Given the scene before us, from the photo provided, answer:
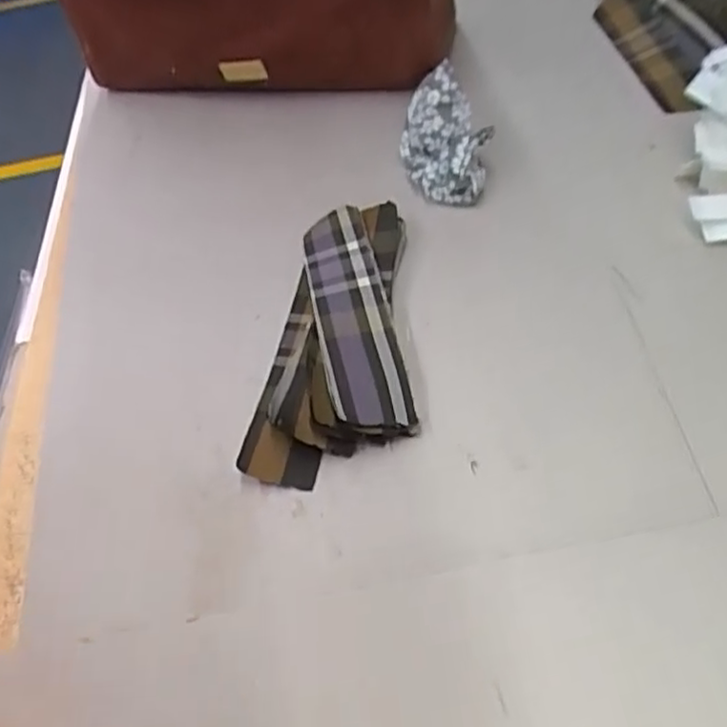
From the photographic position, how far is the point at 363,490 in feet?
0.89

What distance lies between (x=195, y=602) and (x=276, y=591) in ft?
0.09

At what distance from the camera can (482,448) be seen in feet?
0.92

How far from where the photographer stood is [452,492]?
0.869 ft

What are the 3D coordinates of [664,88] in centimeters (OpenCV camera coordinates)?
(18.3, -16.7, 42.3)

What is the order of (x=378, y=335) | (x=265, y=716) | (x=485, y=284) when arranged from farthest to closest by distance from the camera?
(x=485, y=284), (x=378, y=335), (x=265, y=716)

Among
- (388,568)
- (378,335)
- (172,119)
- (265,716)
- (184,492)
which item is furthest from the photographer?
(172,119)

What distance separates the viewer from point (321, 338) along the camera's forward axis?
0.31 m

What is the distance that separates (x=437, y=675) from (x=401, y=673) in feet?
0.04

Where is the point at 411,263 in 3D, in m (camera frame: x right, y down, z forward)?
(0.024, -0.050, 0.348)

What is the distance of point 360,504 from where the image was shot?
0.874 feet

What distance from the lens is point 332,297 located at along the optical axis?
324mm

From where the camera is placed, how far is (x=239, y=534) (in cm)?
26.0

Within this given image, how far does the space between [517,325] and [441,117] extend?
12.7cm

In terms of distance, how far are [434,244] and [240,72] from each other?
7.38 inches

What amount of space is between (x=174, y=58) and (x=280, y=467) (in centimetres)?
37.6

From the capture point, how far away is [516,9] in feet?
1.73

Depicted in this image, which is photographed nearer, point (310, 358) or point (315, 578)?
point (315, 578)

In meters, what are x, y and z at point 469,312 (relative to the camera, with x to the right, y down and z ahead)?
(0.050, -0.024, 0.328)

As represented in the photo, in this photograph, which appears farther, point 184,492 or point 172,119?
point 172,119

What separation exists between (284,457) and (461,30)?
0.35 metres

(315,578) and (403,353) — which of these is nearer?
(315,578)

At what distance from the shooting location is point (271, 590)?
0.802 feet
